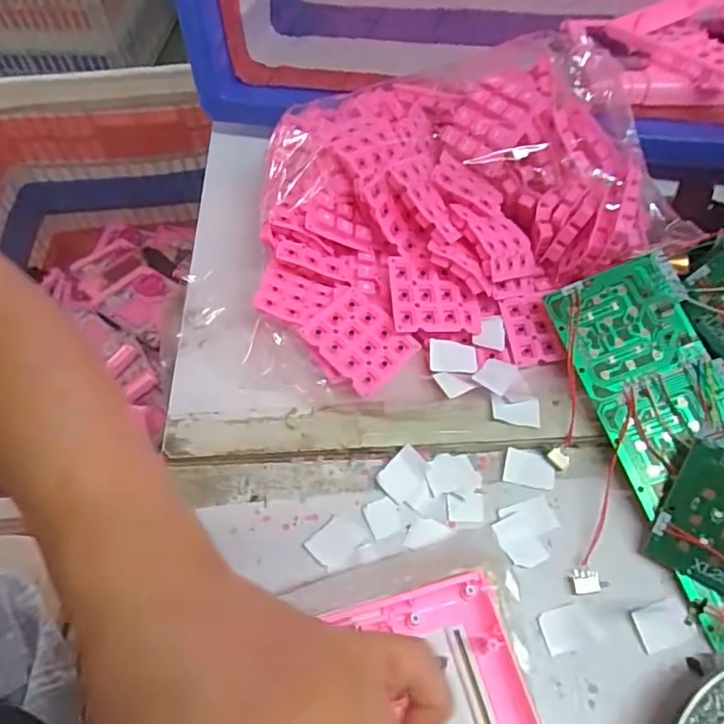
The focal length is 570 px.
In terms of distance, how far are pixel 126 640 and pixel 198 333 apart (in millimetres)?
241

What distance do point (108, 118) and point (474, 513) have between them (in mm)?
1111

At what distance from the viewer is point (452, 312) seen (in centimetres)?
35.8

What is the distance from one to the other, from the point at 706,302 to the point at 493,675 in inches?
9.12

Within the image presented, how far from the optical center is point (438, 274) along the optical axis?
36.5cm

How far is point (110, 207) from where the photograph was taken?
128.8 centimetres

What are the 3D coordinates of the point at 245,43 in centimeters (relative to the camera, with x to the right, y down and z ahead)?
(-10.3, -28.0, 50.0)

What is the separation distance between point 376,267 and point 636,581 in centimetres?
24.0

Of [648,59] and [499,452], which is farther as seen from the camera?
[648,59]

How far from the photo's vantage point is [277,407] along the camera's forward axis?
351 mm

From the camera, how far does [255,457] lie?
13.31 inches

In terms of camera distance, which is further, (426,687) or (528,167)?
(528,167)

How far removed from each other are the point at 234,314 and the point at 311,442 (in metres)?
0.109

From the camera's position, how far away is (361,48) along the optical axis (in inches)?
21.12

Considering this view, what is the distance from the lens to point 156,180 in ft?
4.000

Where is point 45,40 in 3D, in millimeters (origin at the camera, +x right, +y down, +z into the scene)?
(-902, -914, 1618)

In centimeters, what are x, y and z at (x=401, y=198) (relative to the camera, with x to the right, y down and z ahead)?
(2.5, -10.2, 35.5)

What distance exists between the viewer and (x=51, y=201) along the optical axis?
1.283m

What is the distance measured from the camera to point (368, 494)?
33.2 centimetres

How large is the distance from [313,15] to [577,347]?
0.459 m

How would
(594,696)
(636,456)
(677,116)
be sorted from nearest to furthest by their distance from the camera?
(594,696), (636,456), (677,116)

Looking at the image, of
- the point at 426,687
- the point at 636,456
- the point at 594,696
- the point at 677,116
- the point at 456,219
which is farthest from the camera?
the point at 677,116
